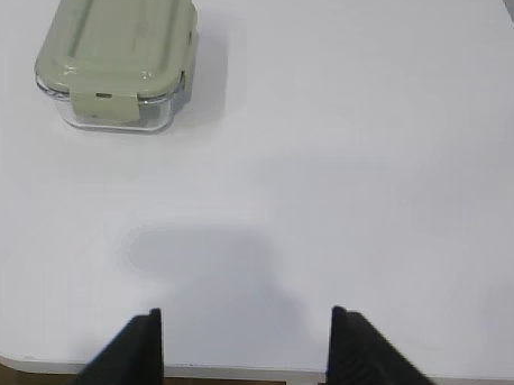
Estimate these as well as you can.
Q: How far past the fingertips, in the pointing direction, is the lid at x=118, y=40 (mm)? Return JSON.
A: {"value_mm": 305}
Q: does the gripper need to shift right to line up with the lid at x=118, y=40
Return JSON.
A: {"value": false}
